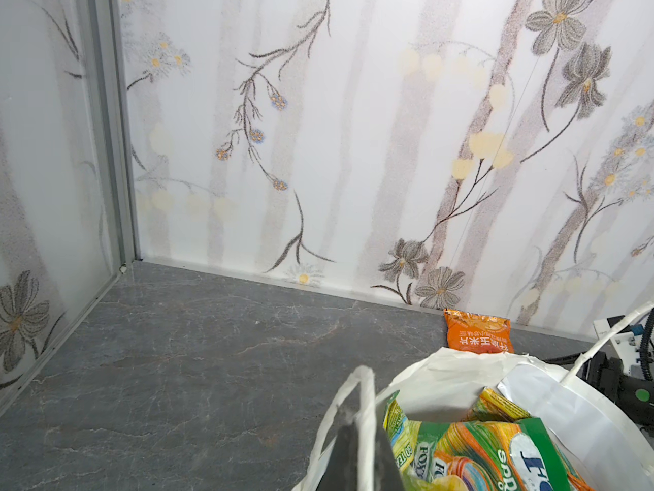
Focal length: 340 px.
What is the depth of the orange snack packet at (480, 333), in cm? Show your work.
Physical size ~ 11.2 cm
Opposite edges: (448, 328), (509, 339)
Size in the image = sqrt((509 - 448)**2 + (339 - 328)**2) = 62 px
Distance from the camera = focal length * physical size / size in the image = 340 * 11.2 / 62 = 61.4 cm
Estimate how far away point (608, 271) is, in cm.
72.9
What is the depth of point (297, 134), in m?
0.548
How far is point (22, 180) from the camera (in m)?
0.386
